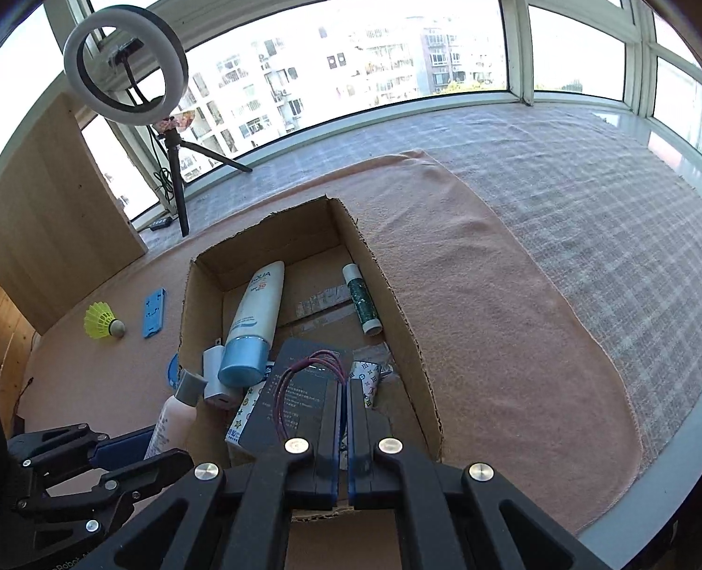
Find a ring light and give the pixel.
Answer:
(126, 65)

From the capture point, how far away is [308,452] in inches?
2.74

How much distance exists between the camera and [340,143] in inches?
20.74

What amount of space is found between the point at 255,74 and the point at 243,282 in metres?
0.461

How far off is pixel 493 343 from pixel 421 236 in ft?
0.463

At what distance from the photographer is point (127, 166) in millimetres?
465

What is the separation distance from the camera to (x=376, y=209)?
1.163 ft

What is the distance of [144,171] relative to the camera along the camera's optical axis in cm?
45.0

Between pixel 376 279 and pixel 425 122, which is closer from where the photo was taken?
pixel 376 279

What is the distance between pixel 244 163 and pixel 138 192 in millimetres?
276

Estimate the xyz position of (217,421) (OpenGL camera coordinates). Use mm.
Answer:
(-112, -112, -205)

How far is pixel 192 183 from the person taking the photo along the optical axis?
566 mm

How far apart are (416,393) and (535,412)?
3.95 inches

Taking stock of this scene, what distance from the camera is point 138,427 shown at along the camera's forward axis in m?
0.235

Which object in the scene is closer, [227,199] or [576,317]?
[576,317]

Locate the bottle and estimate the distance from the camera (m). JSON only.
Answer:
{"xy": [175, 413], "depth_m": 0.119}

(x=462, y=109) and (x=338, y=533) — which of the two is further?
(x=462, y=109)

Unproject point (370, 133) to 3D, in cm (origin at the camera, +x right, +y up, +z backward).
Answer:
(4.1, 31.0, -53.3)

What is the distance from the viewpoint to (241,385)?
20.5 cm
